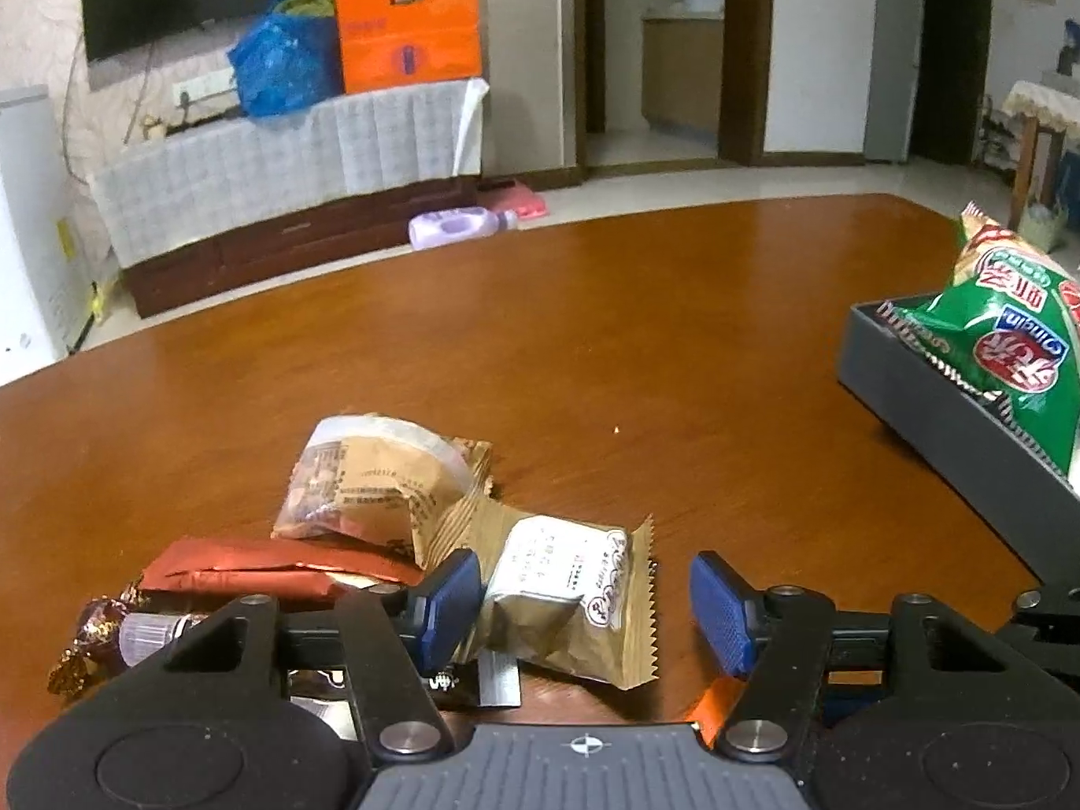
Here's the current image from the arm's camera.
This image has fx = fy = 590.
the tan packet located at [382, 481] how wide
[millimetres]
Close to 42 millimetres.
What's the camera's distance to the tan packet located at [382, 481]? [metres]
Roughly 0.174 metres from the viewpoint.
